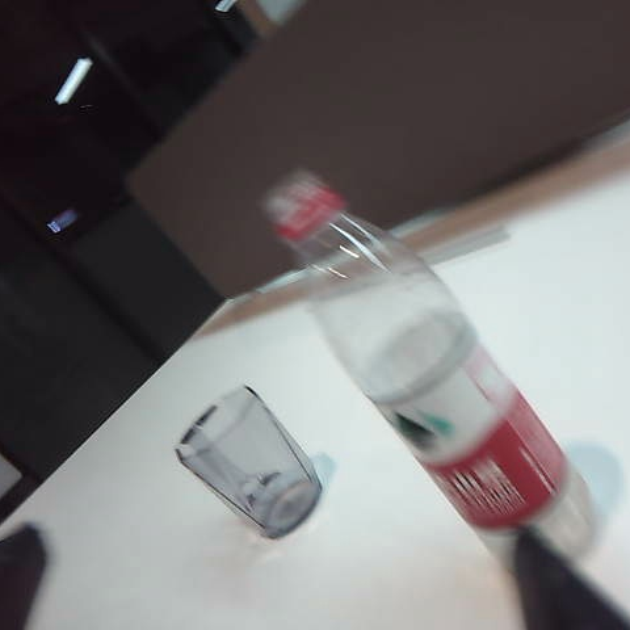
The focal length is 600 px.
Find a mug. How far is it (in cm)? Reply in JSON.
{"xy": [253, 461], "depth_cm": 46.0}
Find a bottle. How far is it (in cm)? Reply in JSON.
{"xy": [449, 419], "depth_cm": 26.8}
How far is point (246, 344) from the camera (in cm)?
103.0
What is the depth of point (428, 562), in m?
0.366
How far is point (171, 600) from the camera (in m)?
0.516
